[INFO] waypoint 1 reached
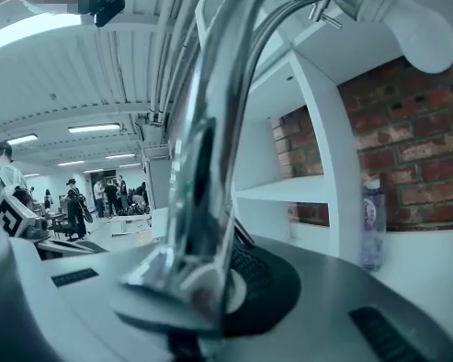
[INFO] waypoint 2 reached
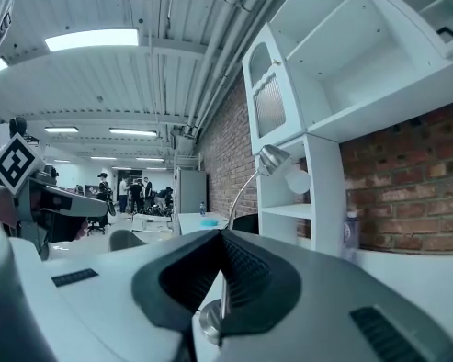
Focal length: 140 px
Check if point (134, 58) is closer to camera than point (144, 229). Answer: yes
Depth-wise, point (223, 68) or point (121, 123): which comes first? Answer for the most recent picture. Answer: point (223, 68)
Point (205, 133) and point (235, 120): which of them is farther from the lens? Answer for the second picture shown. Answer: point (205, 133)
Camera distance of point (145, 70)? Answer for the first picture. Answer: about 1.59 m
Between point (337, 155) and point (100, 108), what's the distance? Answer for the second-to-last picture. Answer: about 3.60 m
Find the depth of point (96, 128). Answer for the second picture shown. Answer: about 2.82 m
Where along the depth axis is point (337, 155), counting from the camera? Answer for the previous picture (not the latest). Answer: about 0.19 m
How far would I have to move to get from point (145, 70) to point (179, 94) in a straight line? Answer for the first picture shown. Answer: about 0.70 m
